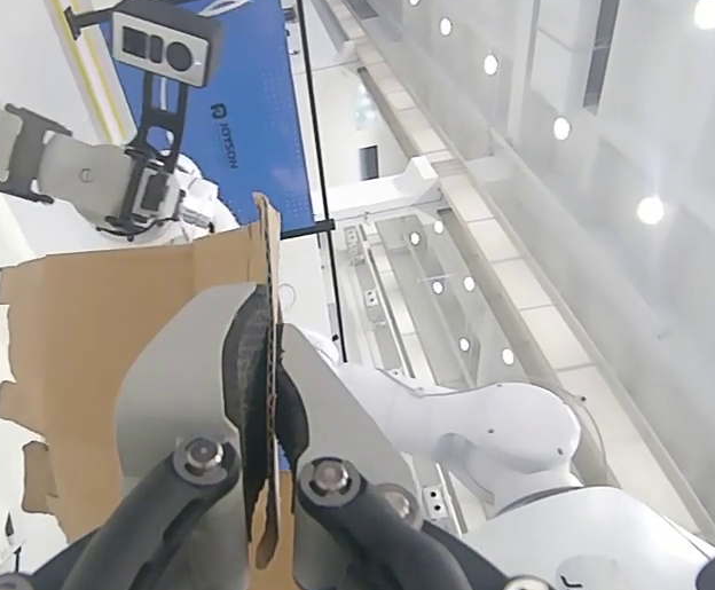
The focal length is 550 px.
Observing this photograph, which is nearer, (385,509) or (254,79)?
(385,509)

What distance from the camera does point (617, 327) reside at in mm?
5281

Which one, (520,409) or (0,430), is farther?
(520,409)

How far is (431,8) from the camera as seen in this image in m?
7.096

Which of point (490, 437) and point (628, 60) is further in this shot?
point (628, 60)

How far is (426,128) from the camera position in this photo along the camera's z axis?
23.783 ft

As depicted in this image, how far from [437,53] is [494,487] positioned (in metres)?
7.287

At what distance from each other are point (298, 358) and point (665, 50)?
17.173ft

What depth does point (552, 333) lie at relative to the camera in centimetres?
570.1

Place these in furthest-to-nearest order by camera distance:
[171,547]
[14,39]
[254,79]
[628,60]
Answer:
[628,60]
[254,79]
[14,39]
[171,547]

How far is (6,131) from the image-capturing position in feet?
0.930

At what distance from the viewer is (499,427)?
0.620 metres

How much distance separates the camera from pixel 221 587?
84 millimetres

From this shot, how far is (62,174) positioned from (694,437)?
5.358m

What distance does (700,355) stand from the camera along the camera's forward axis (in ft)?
15.109

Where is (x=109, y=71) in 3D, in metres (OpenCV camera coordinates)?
(-1.309, -1.198, 2.809)

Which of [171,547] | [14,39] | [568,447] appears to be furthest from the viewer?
[14,39]

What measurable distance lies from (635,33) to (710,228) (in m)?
1.639

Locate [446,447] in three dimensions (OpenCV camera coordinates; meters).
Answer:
(0.103, 0.177, 0.650)

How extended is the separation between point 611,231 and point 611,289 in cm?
50.9

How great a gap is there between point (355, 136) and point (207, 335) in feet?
24.165

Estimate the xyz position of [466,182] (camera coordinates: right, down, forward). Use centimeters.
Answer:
(125.7, -130.2, 675.5)

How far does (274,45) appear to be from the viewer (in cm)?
285.9
